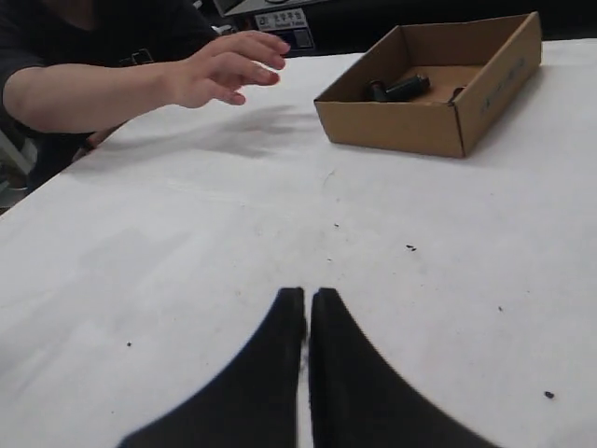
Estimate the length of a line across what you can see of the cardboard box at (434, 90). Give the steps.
Physical size ≈ 19.2 cm
Endpoints: (315, 103), (523, 82)
Apparent size = sqrt((523 - 315)^2 + (103 - 82)^2) = 209 px
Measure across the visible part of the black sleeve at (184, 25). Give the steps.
Physical size ≈ 9.2 cm
Endpoints: (160, 31), (206, 21)
Apparent size = sqrt((206 - 160)^2 + (31 - 21)^2) = 47 px
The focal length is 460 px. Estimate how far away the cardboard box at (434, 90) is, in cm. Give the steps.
Depth = focal length * physical size / apparent size = 460 * 19.2 / 209 = 42.3 cm
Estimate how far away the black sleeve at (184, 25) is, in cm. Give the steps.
Depth = focal length * physical size / apparent size = 460 * 9.2 / 47 = 90.0 cm
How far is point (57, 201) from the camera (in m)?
0.64
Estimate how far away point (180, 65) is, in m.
0.55
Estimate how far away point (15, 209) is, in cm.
67.5
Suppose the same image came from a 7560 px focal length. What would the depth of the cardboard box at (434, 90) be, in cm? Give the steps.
Depth = focal length * physical size / apparent size = 7560 * 19.2 / 209 = 694.5 cm
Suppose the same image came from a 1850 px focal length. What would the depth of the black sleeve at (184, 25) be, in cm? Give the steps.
Depth = focal length * physical size / apparent size = 1850 * 9.2 / 47 = 362.1 cm
